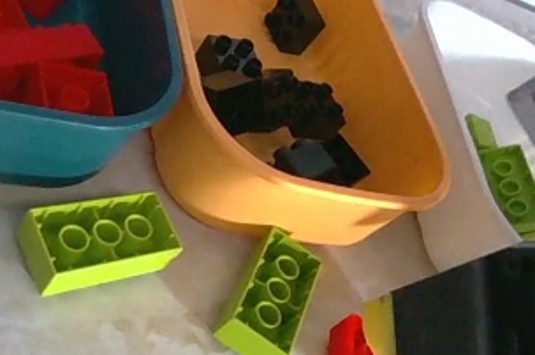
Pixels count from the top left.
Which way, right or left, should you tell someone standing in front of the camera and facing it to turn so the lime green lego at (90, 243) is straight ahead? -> Right
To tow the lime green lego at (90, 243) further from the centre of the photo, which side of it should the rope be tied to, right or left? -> Left
